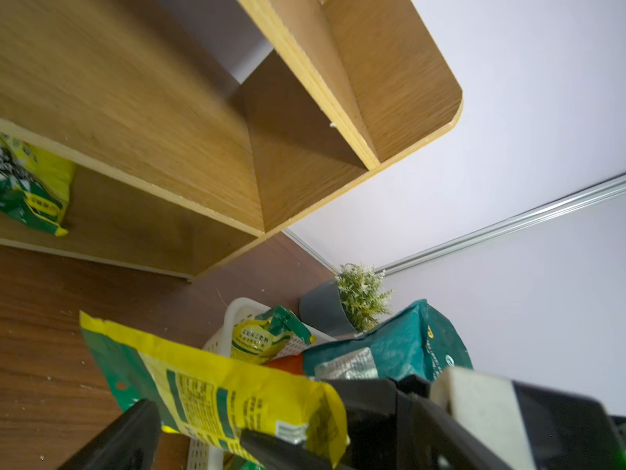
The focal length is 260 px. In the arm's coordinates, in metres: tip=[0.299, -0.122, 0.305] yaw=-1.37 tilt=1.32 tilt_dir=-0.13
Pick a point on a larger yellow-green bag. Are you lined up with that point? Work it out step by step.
Larger yellow-green bag: pixel (214, 395)
Going straight down, the gripper lands at: (30, 445)
Gap right in the image ≈ 0.018 m
Gap up in the image ≈ 0.012 m
Image right, in the arm's axes = (cos(yaw), sin(yaw)) = (cos(-1.37), sin(-1.37)) = (0.199, -0.980)
Image up, in the arm's axes = (-sin(yaw), cos(yaw)) = (0.980, 0.199)
Move = gap right * image right + gap up * image up = 0.018 * (0.199, -0.980) + 0.012 * (0.980, 0.199) = (0.015, -0.015) m
Goal = tip + move = (0.299, -0.122) + (0.015, -0.015) = (0.314, -0.137) m
Distance to move = sqrt(0.015^2 + (-0.015)^2) = 0.021 m
Lined up (within 0.02 m)? 0.021 >= 0.02, so no
